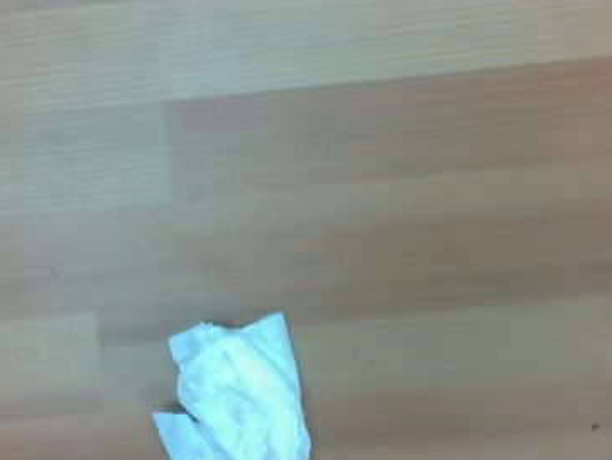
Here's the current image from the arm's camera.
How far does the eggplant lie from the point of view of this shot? The camera can't see the eggplant from here.
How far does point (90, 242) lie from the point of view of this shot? About 49.2 cm
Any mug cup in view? Nope
